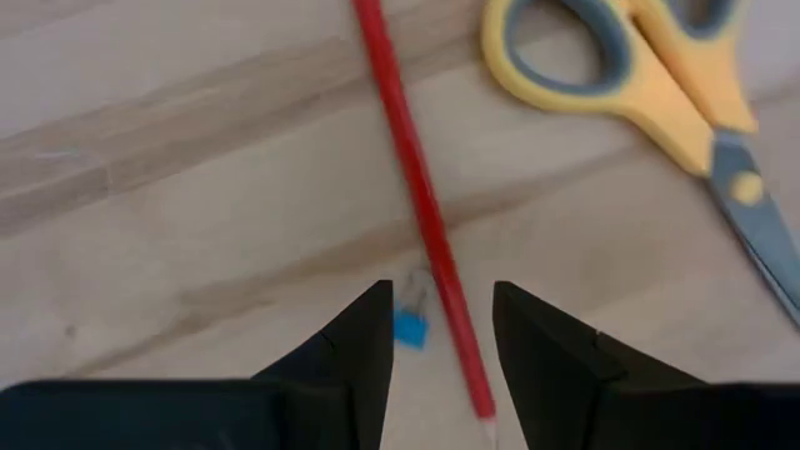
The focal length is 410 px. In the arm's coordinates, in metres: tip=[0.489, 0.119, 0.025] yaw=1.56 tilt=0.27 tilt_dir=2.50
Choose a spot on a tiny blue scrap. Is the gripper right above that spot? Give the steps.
Tiny blue scrap: at (409, 323)
Spot straight below the gripper: (423, 274)
Gap right in the picture ≈ -0.005 m
Gap up in the picture ≈ -0.016 m
Picture right, in the arm's axes = (cos(yaw), sin(yaw)) = (cos(1.56), sin(1.56)) = (0.011, 1.000)
Picture up, in the arm's axes = (-sin(yaw), cos(yaw)) = (-1.000, 0.011)
Move = gap right × picture right + gap up × picture up = -0.005 × (0.011, 1.000) + (-0.016) × (-1.000, 0.011) = (0.016, -0.005) m
New position = tip + move = (0.489, 0.119) + (0.016, -0.005) = (0.505, 0.114) m
Distance to move = √(0.016² + (-0.005)²) = 0.017 m
Lined up (within 0.02 m)? 0.017 < 0.02, so yes
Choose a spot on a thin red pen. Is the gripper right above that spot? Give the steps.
Thin red pen: at (484, 405)
Spot straight below the gripper: (423, 274)
Gap right in the picture ≈ 0.023 m
Gap up in the picture ≈ -0.048 m
Picture right, in the arm's axes = (cos(yaw), sin(yaw)) = (cos(1.56), sin(1.56)) = (0.011, 1.000)
Picture up, in the arm's axes = (-sin(yaw), cos(yaw)) = (-1.000, 0.011)
Move = gap right × picture right + gap up × picture up = 0.023 × (0.011, 1.000) + (-0.048) × (-1.000, 0.011) = (0.048, 0.022) m
New position = tip + move = (0.489, 0.119) + (0.048, 0.022) = (0.537, 0.141) m
Distance to move = √(0.048² + 0.022²) = 0.053 m
Lined up (within 0.02 m)? 0.053 ≥ 0.02, so no
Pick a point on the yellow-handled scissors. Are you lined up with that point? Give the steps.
Yellow-handled scissors: at (668, 85)
Spot straight below the gripper: (423, 274)
Gap right in the picture ≈ 0.072 m
Gap up in the picture ≈ 0.059 m
Picture right, in the arm's axes = (cos(yaw), sin(yaw)) = (cos(1.56), sin(1.56)) = (0.011, 1.000)
Picture up, in the arm's axes = (-sin(yaw), cos(yaw)) = (-1.000, 0.011)
Move = gap right × picture right + gap up × picture up = 0.072 × (0.011, 1.000) + 0.059 × (-1.000, 0.011) = (-0.058, 0.073) m
New position = tip + move = (0.489, 0.119) + (-0.058, 0.073) = (0.431, 0.192) m
Distance to move = √((-0.058)² + 0.073²) = 0.093 m
Lined up (within 0.02 m)? 0.093 ≥ 0.02, so no
